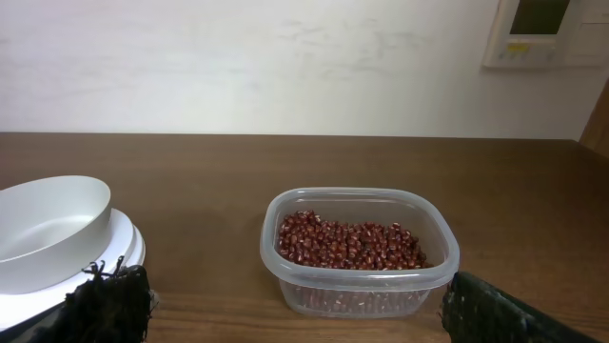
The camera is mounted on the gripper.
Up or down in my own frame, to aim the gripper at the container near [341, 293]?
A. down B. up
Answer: A.
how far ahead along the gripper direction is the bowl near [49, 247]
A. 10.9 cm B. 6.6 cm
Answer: A.
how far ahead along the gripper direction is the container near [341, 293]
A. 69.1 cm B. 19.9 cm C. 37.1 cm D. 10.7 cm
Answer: D.
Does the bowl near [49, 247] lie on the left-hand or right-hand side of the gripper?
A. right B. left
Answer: B.
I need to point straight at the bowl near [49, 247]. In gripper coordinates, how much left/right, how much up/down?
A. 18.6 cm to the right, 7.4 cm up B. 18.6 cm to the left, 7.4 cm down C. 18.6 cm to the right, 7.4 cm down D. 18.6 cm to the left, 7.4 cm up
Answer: B.
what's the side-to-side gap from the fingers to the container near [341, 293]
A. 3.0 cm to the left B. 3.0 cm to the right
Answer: B.
